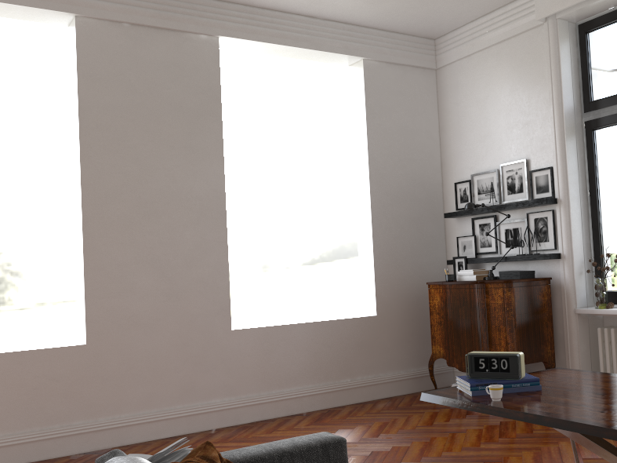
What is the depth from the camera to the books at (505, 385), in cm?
341.4
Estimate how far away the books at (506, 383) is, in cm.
341.5
